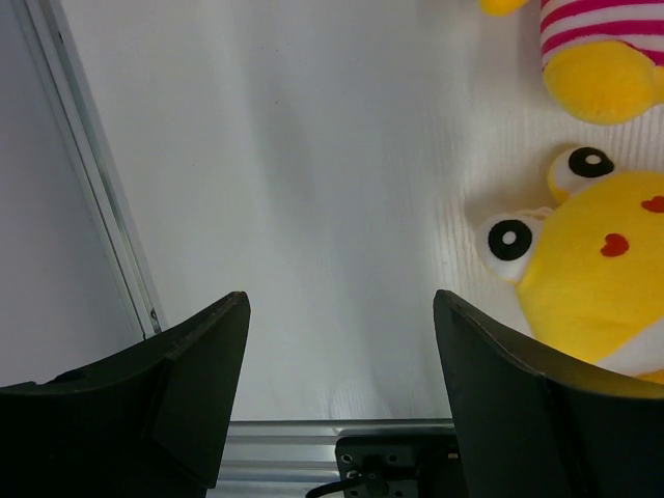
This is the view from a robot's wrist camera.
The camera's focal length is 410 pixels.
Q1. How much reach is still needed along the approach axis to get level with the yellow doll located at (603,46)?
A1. 0.098 meters.

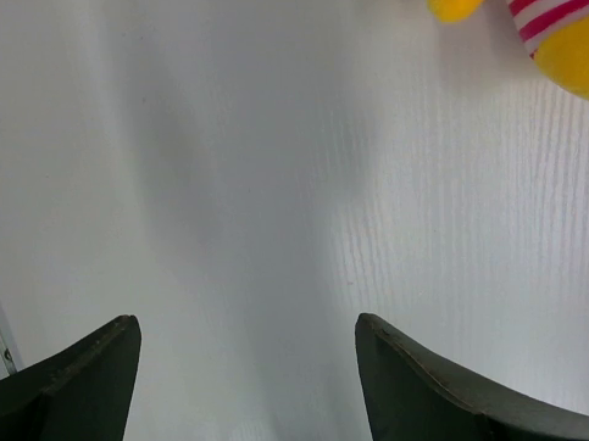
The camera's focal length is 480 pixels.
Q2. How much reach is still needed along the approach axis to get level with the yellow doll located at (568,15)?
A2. 0.102 meters.

